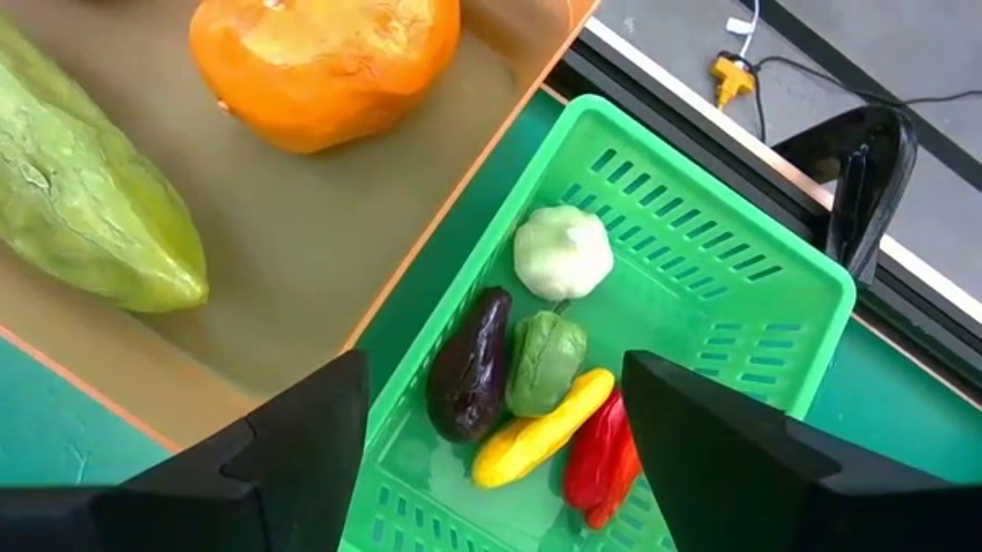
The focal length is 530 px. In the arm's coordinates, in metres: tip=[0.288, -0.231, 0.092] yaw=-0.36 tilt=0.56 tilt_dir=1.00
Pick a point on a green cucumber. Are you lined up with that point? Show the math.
Green cucumber: pixel (46, 168)
Going straight down, the gripper lands at: (463, 382)
Error right in the image ≈ -0.121 m
Error up in the image ≈ 0.058 m
Image right, in the arm's axes = (cos(yaw), sin(yaw)) = (cos(-0.36), sin(-0.36)) = (0.936, -0.352)
Image up, in the arm's axes = (-sin(yaw), cos(yaw)) = (0.352, 0.936)
Move = error right × image right + error up × image up = -0.121 × (0.936, -0.352) + 0.058 × (0.352, 0.936) = (-0.093, 0.097) m
Goal = tip + move = (0.288, -0.231) + (-0.093, 0.097) = (0.195, -0.134) m
Length of the move = √((-0.093)² + 0.097²) = 0.134 m
Lined up (within 0.02 m)? 0.134 ≥ 0.02, so no
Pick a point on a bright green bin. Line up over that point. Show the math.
Bright green bin: pixel (719, 294)
Going straight down, the gripper lands at: (463, 382)
Error right in the image ≈ 0.102 m
Error up in the image ≈ 0.034 m
Image right, in the arm's axes = (cos(yaw), sin(yaw)) = (cos(-0.36), sin(-0.36)) = (0.936, -0.352)
Image up, in the arm's axes = (-sin(yaw), cos(yaw)) = (0.352, 0.936)
Move = error right × image right + error up × image up = 0.102 × (0.936, -0.352) + 0.034 × (0.352, 0.936) = (0.107, -0.004) m
Goal = tip + move = (0.288, -0.231) + (0.107, -0.004) = (0.395, -0.235) m
Length of the move = √(0.107² + (-0.004)²) = 0.107 m
Lined up already (within 0.02 m)? 0.107 ≥ 0.02, so no
